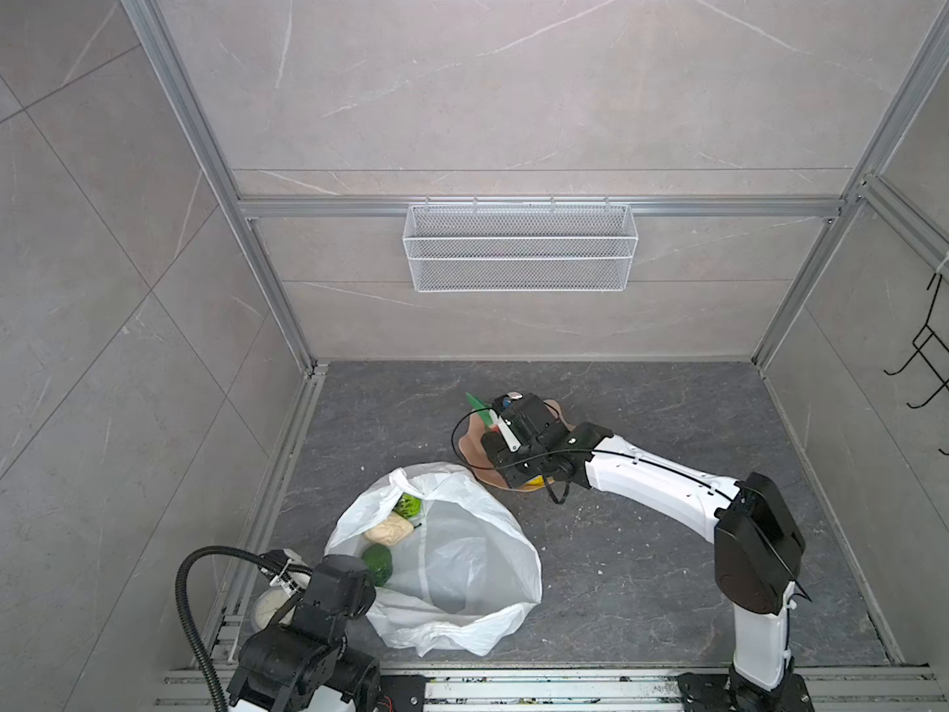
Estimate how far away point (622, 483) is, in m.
0.59
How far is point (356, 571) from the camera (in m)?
0.57
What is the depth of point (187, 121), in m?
0.80
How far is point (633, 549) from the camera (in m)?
0.91
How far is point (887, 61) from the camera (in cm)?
76.7
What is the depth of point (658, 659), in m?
0.80
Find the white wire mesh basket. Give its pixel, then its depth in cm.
(531, 254), 89.8 cm
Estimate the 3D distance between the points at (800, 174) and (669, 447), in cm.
59.2
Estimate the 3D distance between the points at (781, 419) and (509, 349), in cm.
69.8
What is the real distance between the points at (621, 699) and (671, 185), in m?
0.92
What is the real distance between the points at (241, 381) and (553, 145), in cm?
75.9
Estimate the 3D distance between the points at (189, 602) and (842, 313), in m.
1.19
